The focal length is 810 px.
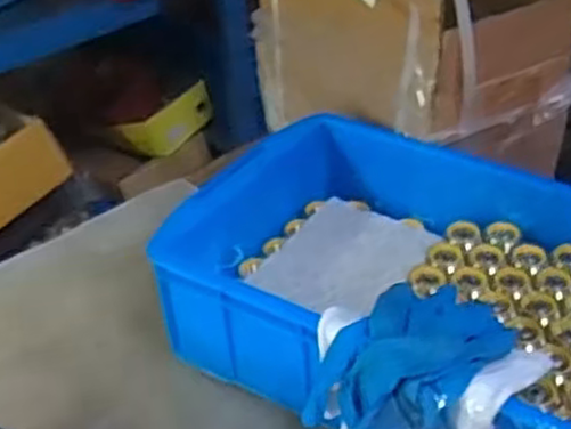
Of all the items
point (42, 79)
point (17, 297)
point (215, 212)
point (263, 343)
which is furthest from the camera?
point (42, 79)

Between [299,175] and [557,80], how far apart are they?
24.3 cm

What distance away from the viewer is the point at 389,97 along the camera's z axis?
701 mm

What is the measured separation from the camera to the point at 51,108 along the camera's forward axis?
174.7 centimetres

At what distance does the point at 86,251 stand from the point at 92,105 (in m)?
1.05

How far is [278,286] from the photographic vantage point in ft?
2.13

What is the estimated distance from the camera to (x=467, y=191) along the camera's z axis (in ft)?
2.26

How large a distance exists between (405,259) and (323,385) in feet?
0.64

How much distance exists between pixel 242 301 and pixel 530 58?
1.187ft

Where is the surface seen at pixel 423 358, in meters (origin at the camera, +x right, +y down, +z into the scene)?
(0.079, 0.082, 0.459)

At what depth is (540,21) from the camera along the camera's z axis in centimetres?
71.8

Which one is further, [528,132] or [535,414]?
[528,132]

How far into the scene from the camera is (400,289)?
1.828 feet

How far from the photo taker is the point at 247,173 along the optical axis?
667 millimetres

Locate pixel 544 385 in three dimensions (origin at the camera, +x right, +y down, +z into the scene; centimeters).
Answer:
(17.1, 11.2, 52.4)

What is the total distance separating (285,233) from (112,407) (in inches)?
8.21

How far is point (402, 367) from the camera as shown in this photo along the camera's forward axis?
0.46 meters

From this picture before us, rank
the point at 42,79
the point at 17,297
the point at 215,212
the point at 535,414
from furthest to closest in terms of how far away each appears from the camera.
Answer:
1. the point at 42,79
2. the point at 17,297
3. the point at 215,212
4. the point at 535,414

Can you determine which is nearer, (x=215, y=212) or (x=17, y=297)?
(x=215, y=212)

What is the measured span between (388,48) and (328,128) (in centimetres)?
8.4

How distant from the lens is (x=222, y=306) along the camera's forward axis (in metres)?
0.57

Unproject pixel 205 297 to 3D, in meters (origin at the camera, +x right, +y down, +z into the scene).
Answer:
(-0.056, 0.059, 0.578)
